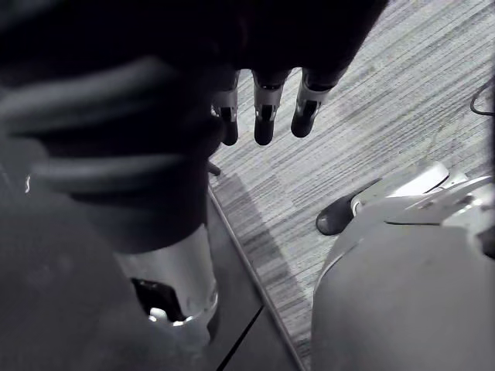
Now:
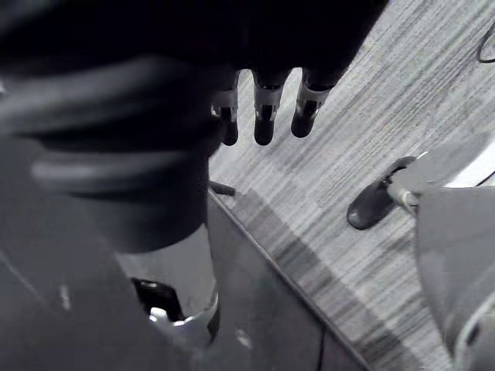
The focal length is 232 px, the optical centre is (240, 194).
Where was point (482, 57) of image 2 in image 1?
[474, 106]
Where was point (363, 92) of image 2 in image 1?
[362, 110]
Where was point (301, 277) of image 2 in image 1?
[260, 266]
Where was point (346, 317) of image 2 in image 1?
[290, 311]
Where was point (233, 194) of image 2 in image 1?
[218, 174]
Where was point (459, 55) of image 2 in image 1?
[454, 98]
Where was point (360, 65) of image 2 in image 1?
[365, 85]
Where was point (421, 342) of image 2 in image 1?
hidden
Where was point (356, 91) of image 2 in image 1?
[356, 108]
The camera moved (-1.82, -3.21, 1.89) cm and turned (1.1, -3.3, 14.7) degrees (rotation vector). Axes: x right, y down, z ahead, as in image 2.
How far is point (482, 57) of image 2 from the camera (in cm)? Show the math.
Same point in image 1: (474, 106)
Lens distortion: too large to triangulate
Depth ≈ 46.2 cm
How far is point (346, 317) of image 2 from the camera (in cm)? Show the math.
Same point in image 1: (290, 311)
Lens distortion: small
With the camera's turn undone = (290, 311) rotated by (-1.1, 3.3, -14.7) degrees = (334, 300)
Shift in y = 300 - 317 = -17 px
Pixels from centre = 300 - 194 = 106 px
Depth = (focal length × move down - pixels from centre × move ahead) / shift = (232 × (-3.21) - 106 × 1.89) / (-17) = (-744.72 - 200.34) / (-17) = -945.06 / (-17) = 55.6 cm
